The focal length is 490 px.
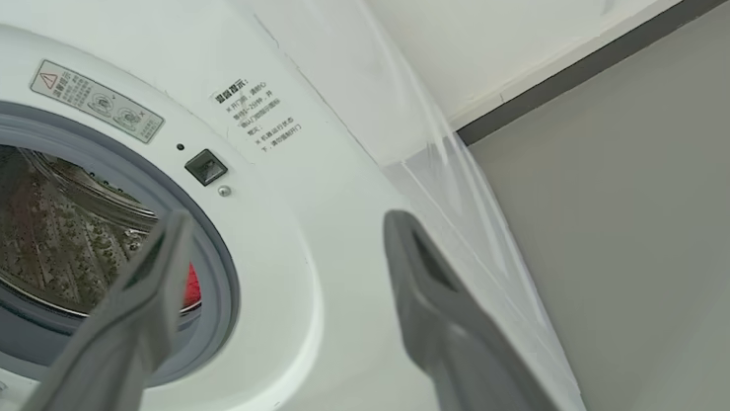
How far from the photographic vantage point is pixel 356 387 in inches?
18.15

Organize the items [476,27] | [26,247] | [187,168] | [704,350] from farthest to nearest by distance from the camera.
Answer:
[476,27] > [26,247] > [704,350] > [187,168]

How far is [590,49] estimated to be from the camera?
884mm

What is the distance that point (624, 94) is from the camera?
0.865 metres

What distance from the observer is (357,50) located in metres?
0.456

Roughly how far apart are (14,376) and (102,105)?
0.384 m

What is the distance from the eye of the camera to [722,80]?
771mm

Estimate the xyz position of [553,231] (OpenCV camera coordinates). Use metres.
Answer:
(0.271, 0.038, 0.766)

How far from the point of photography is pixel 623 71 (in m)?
0.898

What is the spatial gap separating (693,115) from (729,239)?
225 millimetres

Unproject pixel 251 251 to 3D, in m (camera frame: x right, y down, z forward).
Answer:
(-0.090, 0.036, 0.376)

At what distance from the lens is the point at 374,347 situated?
0.425 metres

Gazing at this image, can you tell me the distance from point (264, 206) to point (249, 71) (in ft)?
0.365

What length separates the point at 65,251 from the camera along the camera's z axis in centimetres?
68.7

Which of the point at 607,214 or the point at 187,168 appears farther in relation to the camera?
the point at 607,214

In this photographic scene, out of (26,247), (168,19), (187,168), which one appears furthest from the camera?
(26,247)

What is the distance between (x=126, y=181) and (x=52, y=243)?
1.553 feet

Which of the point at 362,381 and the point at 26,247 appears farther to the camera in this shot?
the point at 26,247

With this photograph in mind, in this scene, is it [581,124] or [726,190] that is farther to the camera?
[581,124]

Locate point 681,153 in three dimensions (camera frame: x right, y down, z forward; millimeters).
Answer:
(425, -71, 732)

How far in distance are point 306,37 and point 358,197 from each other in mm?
111

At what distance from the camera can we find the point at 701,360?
55.1cm

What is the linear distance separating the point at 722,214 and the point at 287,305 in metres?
0.542
